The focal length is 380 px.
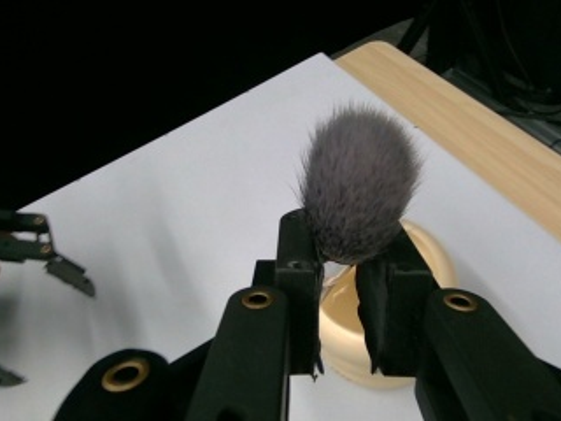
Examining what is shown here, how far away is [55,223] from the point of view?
0.466 metres

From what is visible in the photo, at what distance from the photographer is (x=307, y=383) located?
0.300 metres

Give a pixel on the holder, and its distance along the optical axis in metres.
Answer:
(346, 342), 0.220 metres

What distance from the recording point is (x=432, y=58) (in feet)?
4.546

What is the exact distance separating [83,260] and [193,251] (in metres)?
0.130

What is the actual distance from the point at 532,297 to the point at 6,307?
0.508 metres

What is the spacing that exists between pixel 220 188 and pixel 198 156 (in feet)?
0.210

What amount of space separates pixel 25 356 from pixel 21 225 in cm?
16.5

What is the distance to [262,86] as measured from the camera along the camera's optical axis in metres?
0.525

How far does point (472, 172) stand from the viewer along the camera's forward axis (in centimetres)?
37.3

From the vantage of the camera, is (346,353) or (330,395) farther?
(330,395)

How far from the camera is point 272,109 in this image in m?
0.494

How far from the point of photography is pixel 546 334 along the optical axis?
0.912 ft

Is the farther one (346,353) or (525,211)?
(525,211)

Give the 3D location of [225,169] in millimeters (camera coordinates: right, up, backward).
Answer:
(-65, 49, -453)

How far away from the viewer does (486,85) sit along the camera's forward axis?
4.452 feet

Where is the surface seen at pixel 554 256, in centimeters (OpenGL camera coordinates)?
(23.2, -3.9, -30.9)

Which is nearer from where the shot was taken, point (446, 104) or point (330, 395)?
point (330, 395)

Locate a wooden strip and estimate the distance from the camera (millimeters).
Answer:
(523, 165), 391 millimeters
